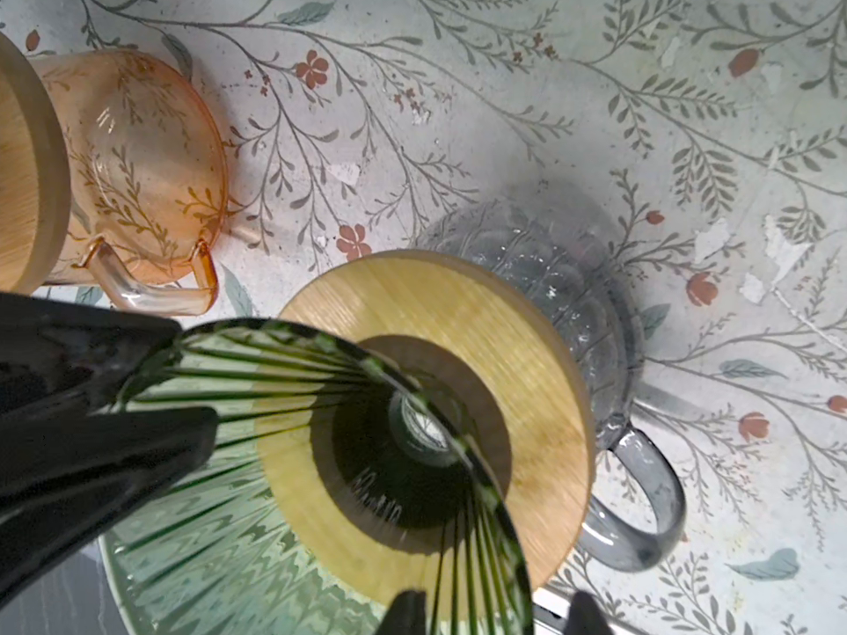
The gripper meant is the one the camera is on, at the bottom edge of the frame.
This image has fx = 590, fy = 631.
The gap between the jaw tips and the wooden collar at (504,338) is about 6.4 centimeters.
